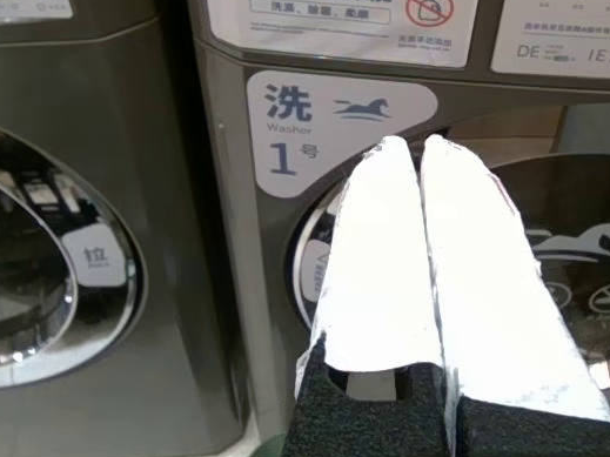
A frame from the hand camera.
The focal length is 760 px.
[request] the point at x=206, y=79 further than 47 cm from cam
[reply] yes
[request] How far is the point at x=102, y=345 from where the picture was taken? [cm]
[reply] That's 95.1 cm.
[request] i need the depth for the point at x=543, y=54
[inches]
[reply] Somewhere near 20.7 in.
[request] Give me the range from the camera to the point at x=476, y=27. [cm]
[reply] Somewhere near 51.8 cm.
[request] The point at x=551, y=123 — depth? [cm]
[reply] Approximately 59.3 cm.
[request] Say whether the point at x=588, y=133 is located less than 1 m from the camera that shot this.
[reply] yes
